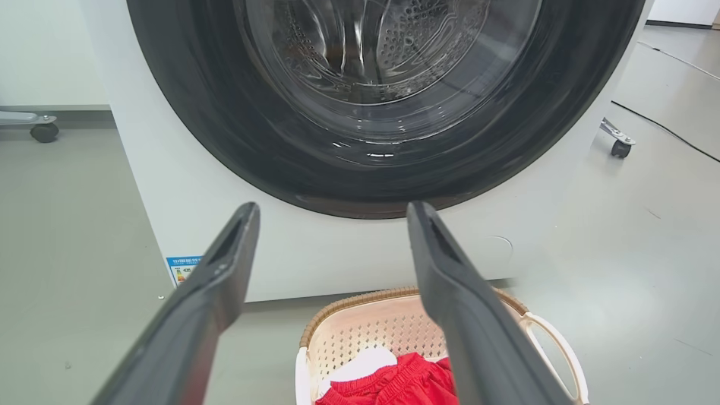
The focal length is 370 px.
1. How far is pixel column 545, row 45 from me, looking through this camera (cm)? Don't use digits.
forty-two centimetres
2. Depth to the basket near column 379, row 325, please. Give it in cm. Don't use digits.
fifty-one centimetres
